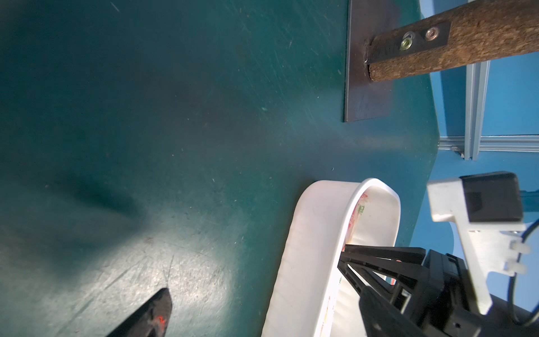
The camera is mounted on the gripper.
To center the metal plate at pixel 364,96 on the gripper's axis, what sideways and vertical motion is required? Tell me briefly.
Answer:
0.132m right and 0.064m up should do it.
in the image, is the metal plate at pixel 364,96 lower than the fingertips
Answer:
No.
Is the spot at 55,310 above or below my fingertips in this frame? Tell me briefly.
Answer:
In the frame, the spot at 55,310 is below the fingertips.
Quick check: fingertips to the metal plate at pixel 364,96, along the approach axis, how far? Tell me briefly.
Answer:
About 0.209m along the axis.
